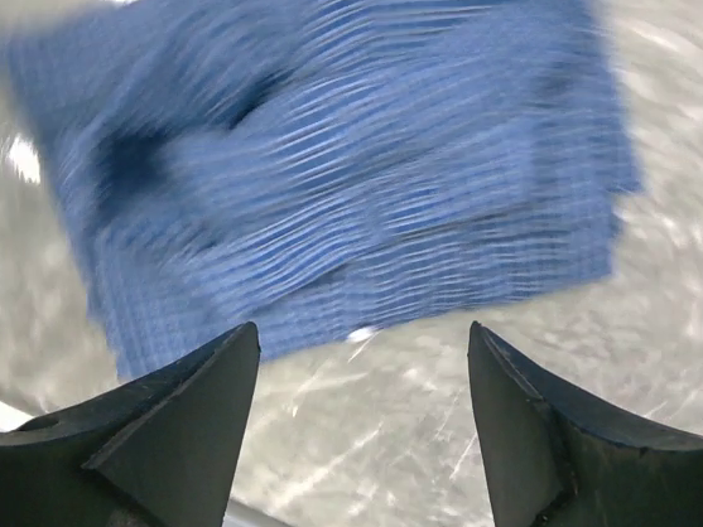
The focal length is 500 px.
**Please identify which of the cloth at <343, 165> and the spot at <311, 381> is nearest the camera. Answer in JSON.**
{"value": "cloth at <343, 165>"}

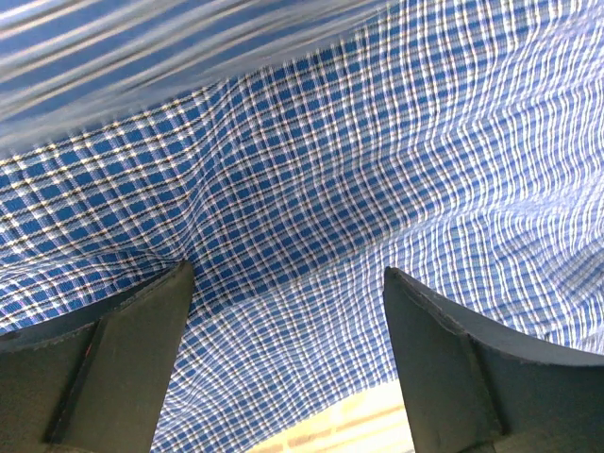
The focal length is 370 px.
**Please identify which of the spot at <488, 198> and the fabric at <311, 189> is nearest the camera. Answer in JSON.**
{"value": "fabric at <311, 189>"}

